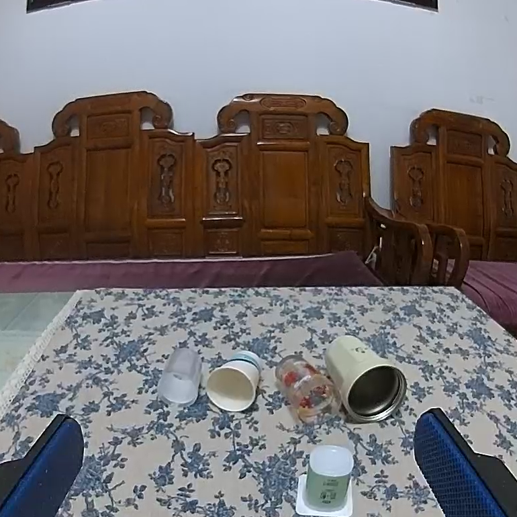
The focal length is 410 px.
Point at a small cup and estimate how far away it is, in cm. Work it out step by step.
Position in the image: (233, 383)
Edge pixels: (211, 373), (257, 386)
Apparent size = √((257 − 211)² + (386 − 373)²) = 48 px
Real size ≈ 6.8 cm
Distance = focal length × real size / apparent size = 410 × 6.8 / 48 = 58.1 cm
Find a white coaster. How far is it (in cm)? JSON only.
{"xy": [301, 495], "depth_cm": 43.2}
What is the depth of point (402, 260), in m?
1.234
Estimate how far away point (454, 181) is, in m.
1.602
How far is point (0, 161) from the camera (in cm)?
153.6
